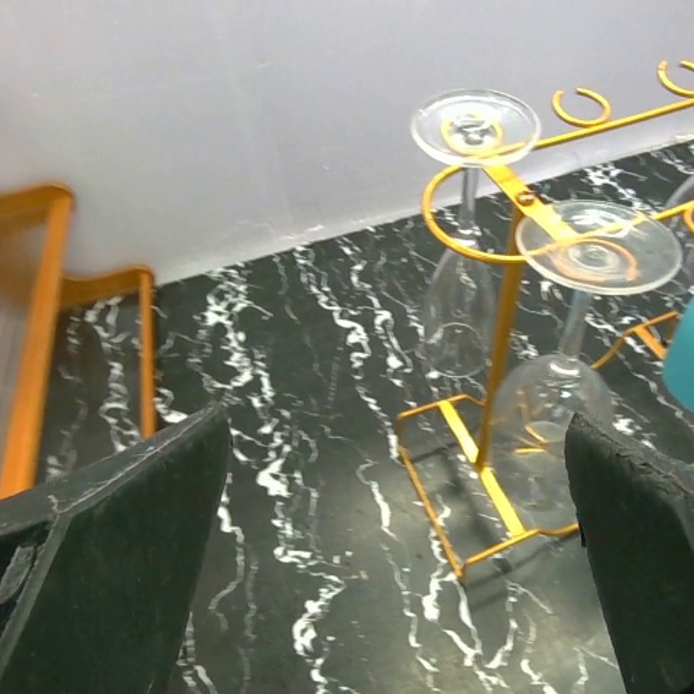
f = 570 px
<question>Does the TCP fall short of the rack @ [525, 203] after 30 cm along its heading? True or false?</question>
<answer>false</answer>
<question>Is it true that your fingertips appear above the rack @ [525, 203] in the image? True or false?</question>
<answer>False.</answer>
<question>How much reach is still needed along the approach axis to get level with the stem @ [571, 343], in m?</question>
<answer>The stem @ [571, 343] is 0.109 m ahead.</answer>
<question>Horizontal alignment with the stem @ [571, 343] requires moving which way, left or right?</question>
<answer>Right!</answer>
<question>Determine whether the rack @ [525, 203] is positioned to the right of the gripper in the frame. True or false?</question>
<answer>true</answer>
